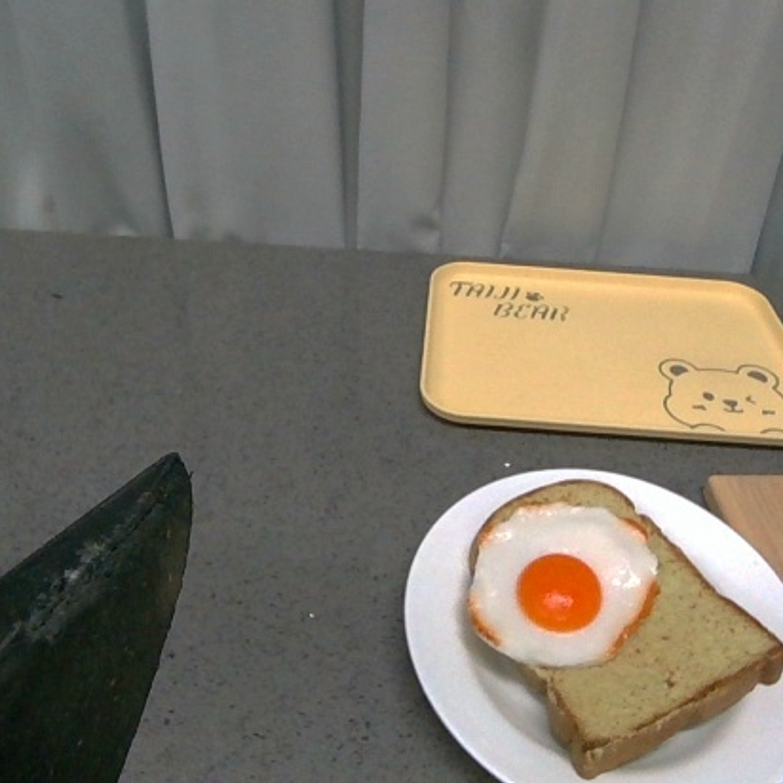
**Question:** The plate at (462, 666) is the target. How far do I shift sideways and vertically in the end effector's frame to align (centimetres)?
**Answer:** 0.4 to the right / 24.4 down

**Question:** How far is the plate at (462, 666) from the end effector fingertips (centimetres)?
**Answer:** 29.0

